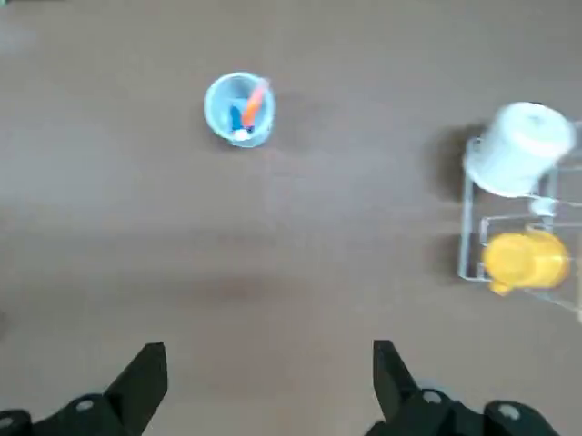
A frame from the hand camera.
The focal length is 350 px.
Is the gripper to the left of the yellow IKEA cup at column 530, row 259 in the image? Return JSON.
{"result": true}
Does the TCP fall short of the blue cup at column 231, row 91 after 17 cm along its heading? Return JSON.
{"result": true}
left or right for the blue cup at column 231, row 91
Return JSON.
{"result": "left"}
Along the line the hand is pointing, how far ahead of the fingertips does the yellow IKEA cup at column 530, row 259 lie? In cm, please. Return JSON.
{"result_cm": 25.6}
